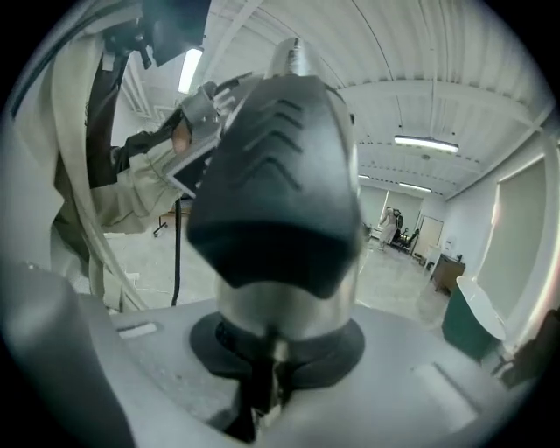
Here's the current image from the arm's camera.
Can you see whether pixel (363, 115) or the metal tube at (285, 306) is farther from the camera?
pixel (363, 115)
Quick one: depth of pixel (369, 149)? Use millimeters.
~2838 mm
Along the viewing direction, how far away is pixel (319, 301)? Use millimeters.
~95 mm
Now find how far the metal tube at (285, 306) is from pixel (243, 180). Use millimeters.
~105 mm
